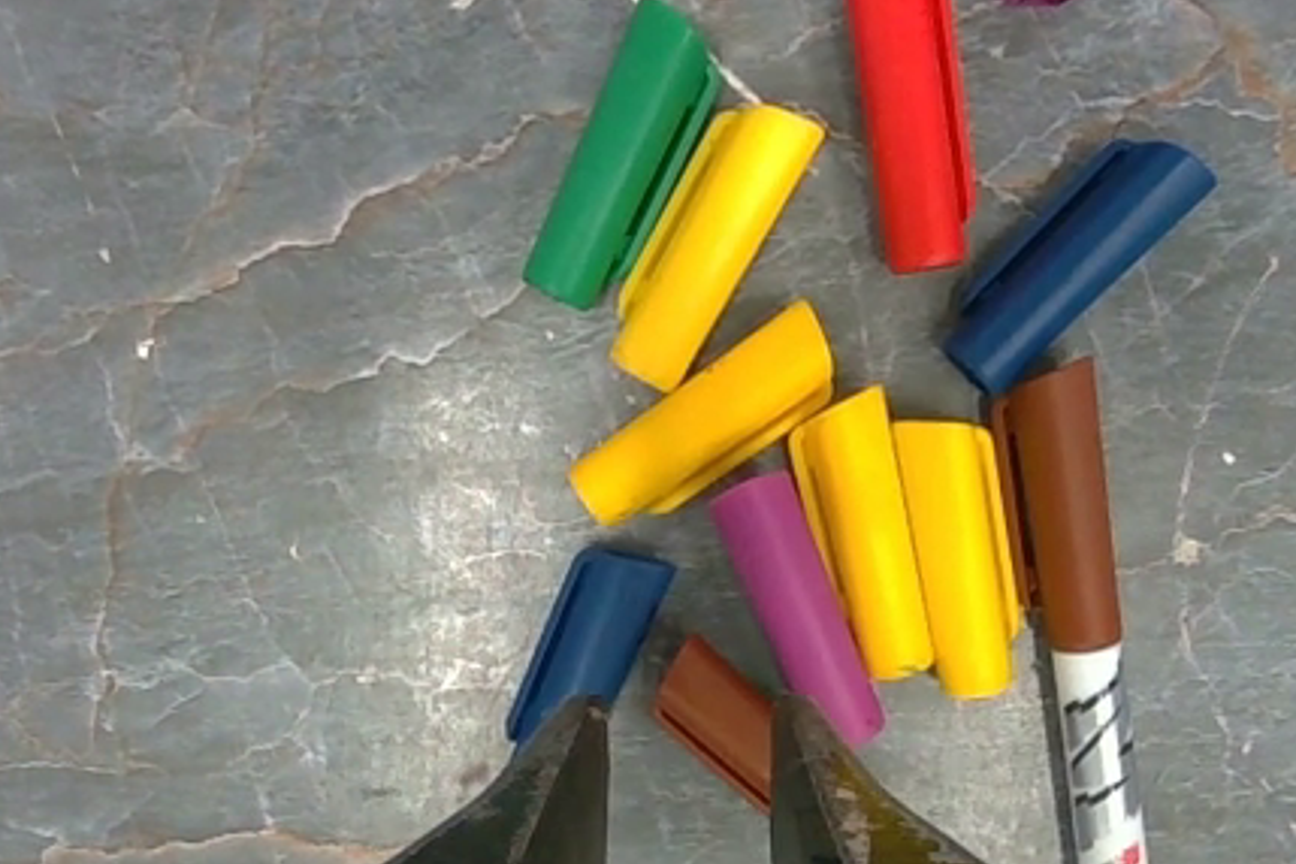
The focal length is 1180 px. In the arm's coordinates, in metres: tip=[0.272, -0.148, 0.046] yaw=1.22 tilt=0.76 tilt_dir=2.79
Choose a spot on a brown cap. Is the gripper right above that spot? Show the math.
Brown cap: pixel (717, 711)
Spot straight below the gripper: (686, 685)
Error right in the image ≈ 0.005 m
Error up in the image ≈ -0.004 m
Image right, in the arm's axes = (cos(yaw), sin(yaw)) = (cos(1.22), sin(1.22)) = (0.344, 0.939)
Image up, in the arm's axes = (-sin(yaw), cos(yaw)) = (-0.939, 0.344)
Move = error right × image right + error up × image up = 0.005 × (0.344, 0.939) + (-0.004) × (-0.939, 0.344) = (0.005, 0.003) m
Goal = tip + move = (0.272, -0.148) + (0.005, 0.003) = (0.277, -0.145) m
Distance to move = √(0.005² + 0.003²) = 0.006 m
Lined up (within 0.02 m)? 0.006 < 0.02, so yes
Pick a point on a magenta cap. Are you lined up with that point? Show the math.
Magenta cap: pixel (756, 515)
Spot straight below the gripper: (686, 685)
Error right in the image ≈ 0.010 m
Error up in the image ≈ 0.025 m
Image right, in the arm's axes = (cos(yaw), sin(yaw)) = (cos(1.22), sin(1.22)) = (0.344, 0.939)
Image up, in the arm's axes = (-sin(yaw), cos(yaw)) = (-0.939, 0.344)
Move = error right × image right + error up × image up = 0.010 × (0.344, 0.939) + 0.025 × (-0.939, 0.344) = (-0.020, 0.018) m
Goal = tip + move = (0.272, -0.148) + (-0.020, 0.018) = (0.252, -0.130) m
Distance to move = √((-0.020)² + 0.018²) = 0.027 m
Lined up (within 0.02 m)? 0.027 ≥ 0.02, so no
